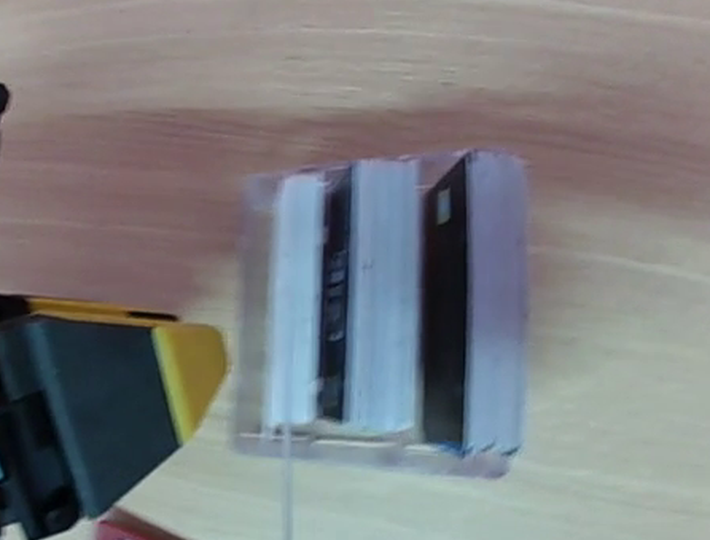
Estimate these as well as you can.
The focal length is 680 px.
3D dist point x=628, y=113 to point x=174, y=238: 211 mm
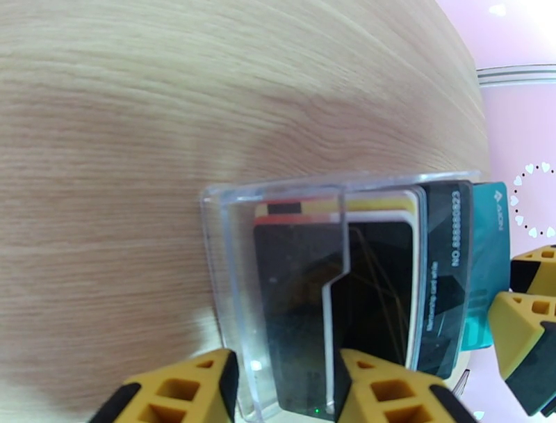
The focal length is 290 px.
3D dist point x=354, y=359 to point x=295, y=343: 25 mm
